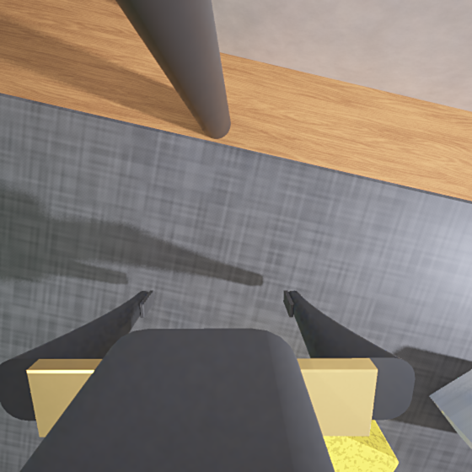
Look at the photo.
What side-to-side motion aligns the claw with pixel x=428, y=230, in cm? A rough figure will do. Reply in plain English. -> From here, 13 cm right.
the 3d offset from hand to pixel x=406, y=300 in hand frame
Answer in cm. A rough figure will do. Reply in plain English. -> 12 cm right, 1 cm down and 1 cm forward, relative to the hand.
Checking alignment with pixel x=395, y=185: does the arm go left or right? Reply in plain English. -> For pixel x=395, y=185, it's right.
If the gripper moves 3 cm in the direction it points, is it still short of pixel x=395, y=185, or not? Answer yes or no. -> No.
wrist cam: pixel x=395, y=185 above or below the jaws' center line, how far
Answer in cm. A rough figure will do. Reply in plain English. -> Shift 6 cm up to line up.
